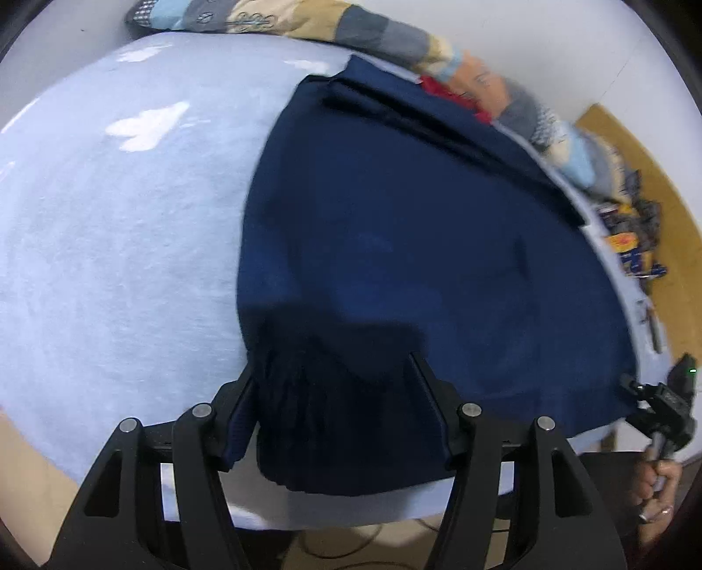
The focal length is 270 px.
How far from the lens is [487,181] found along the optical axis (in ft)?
0.810

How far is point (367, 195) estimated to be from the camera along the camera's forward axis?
0.168 m

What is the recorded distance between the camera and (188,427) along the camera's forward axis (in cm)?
6.1

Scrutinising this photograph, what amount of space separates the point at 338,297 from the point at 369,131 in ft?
0.533

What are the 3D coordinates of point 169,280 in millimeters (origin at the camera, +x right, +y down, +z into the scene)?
(-86, -3, 118)

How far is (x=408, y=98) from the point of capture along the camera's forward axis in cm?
25.2

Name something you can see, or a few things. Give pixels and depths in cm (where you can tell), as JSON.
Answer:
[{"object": "patchwork quilt", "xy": [373, 31]}, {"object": "pale blue sheet", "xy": [109, 262], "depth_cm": 10.9}, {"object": "large navy blue garment", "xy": [417, 245], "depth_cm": 16.1}]

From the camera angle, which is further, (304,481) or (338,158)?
(338,158)

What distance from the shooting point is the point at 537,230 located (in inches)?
9.51

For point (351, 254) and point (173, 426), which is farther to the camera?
point (351, 254)

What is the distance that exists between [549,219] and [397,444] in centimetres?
35.0

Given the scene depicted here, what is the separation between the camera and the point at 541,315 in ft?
0.585

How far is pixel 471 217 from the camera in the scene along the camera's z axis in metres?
0.201

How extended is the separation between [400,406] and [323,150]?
0.170 m

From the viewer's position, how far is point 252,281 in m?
0.127

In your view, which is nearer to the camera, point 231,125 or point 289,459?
point 289,459

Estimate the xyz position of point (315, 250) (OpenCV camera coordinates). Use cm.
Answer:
(-1.2, -2.0, 14.3)

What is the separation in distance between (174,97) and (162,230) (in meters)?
0.207
